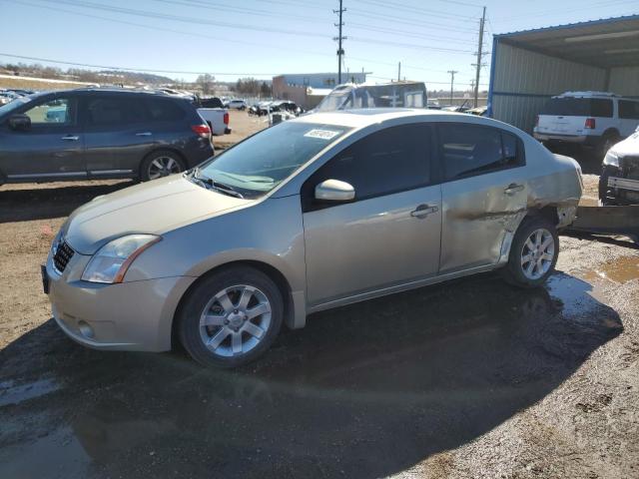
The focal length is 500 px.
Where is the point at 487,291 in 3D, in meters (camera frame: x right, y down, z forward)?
(1.63, 0.51, 4.87)

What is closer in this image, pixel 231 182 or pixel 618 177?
pixel 231 182

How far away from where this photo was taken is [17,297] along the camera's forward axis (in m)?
4.42

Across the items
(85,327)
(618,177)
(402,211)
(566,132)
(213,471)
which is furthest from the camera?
(566,132)

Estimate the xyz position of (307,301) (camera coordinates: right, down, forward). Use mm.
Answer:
(-89, 443, 3553)

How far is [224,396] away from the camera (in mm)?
3102

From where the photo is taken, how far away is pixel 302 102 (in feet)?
247

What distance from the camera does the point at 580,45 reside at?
19.7 metres

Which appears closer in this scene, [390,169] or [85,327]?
[85,327]

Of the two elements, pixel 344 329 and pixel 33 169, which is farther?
pixel 33 169

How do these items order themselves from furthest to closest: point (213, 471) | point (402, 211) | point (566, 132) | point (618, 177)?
1. point (566, 132)
2. point (618, 177)
3. point (402, 211)
4. point (213, 471)

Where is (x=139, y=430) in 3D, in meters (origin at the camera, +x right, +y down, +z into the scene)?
(-1.00, 1.06, 2.78)

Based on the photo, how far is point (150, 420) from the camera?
9.39 ft

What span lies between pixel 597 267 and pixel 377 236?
11.0 feet

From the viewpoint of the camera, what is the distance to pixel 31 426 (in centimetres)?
281

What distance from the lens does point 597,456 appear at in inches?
105

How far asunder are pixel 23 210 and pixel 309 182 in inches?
241

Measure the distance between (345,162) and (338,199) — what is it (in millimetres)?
412

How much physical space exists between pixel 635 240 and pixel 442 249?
155 inches

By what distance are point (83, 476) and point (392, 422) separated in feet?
5.39

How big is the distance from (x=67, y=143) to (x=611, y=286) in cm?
771

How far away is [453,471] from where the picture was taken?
99.8 inches

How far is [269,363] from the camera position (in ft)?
11.5
